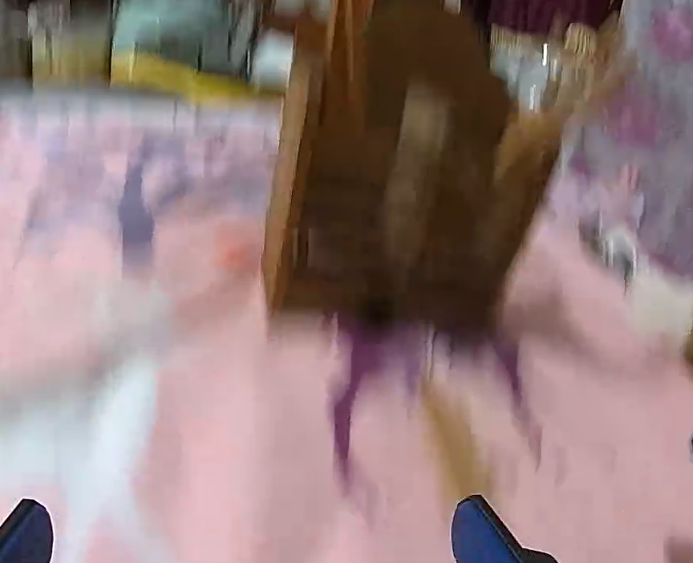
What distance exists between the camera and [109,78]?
2.246 ft

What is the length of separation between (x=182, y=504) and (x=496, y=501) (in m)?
0.138

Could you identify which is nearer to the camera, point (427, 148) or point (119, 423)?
point (119, 423)

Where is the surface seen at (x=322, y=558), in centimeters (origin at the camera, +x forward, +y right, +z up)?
(15.9, -0.6, -10.0)

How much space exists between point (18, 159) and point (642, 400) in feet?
1.854

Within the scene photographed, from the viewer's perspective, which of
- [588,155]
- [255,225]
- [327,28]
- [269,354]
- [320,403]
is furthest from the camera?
[588,155]

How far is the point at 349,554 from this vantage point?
0.164 meters

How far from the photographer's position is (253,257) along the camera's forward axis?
31.8cm

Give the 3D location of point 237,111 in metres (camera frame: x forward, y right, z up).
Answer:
(0.596, -0.130, 0.220)

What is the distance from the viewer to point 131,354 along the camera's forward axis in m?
0.216

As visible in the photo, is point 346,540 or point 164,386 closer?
point 346,540

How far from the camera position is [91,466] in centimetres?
16.2

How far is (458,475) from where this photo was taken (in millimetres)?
210

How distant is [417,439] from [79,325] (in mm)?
175

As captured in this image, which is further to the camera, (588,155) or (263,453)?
(588,155)

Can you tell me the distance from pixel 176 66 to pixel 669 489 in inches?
33.33

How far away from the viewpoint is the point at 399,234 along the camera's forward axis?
0.261 metres

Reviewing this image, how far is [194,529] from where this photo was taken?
0.154 m

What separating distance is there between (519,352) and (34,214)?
1.153 feet

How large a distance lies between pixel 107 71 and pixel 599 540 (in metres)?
0.929

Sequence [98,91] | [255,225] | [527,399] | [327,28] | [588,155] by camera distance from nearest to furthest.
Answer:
[327,28] < [527,399] < [255,225] < [98,91] < [588,155]

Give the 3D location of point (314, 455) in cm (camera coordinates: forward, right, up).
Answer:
(19.8, -1.2, -7.2)

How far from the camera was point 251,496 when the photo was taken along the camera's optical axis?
173 millimetres
